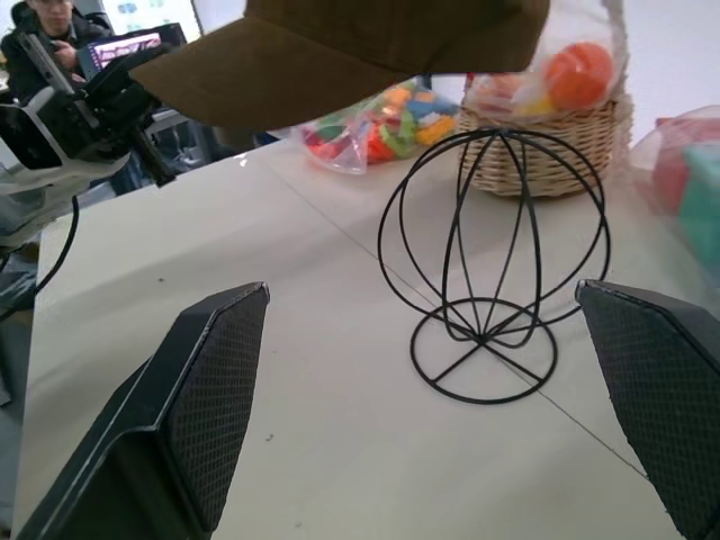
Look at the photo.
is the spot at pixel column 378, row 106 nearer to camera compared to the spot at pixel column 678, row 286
no
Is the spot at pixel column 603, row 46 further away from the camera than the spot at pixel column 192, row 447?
yes
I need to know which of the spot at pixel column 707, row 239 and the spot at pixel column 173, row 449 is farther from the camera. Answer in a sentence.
Of the spot at pixel column 707, row 239 and the spot at pixel column 173, row 449, the more remote from the camera is the spot at pixel column 707, row 239.
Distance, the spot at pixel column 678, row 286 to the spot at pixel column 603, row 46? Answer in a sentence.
In the real scene, the spot at pixel column 678, row 286 and the spot at pixel column 603, row 46 are separated by 27.1 centimeters, point to point.
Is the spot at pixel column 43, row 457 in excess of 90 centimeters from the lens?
no
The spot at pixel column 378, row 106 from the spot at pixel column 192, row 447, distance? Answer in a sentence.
The vector from the spot at pixel column 378, row 106 to the spot at pixel column 192, row 447 has a length of 70.6 centimeters.
